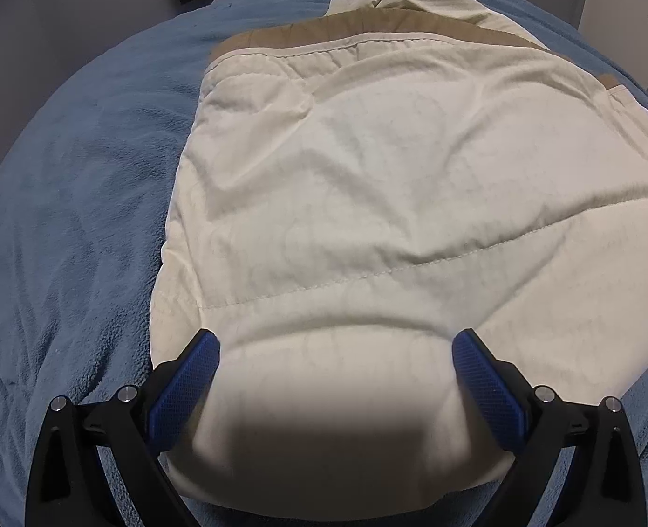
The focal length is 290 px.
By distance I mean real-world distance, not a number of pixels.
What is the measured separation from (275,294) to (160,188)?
0.144 metres

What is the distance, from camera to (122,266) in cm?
17.1

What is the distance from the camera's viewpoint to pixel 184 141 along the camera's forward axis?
20.7 centimetres

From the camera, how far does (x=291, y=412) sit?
10.1cm

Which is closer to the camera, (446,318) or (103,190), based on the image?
(446,318)

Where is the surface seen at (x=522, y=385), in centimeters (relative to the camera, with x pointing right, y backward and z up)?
(5.8, -6.4, -3.7)

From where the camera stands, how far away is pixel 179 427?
0.070m

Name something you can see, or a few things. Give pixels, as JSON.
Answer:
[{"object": "blue blanket", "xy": [79, 183]}, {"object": "tan inner lining band", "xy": [382, 27]}, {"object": "large cream quilted garment", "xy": [382, 174]}]

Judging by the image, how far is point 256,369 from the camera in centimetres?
11.0

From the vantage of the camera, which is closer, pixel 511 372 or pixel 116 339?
pixel 511 372

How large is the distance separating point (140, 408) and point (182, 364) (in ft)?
0.082

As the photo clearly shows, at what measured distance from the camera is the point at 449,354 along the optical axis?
4.17 inches

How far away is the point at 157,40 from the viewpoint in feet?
1.297

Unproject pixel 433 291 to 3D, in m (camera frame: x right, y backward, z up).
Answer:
(0.046, -0.114, -0.012)

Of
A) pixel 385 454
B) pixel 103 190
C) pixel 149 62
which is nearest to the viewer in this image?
pixel 385 454

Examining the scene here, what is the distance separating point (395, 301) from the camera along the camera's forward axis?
0.379ft

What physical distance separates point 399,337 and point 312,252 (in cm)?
5.1

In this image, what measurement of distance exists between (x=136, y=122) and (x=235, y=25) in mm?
287
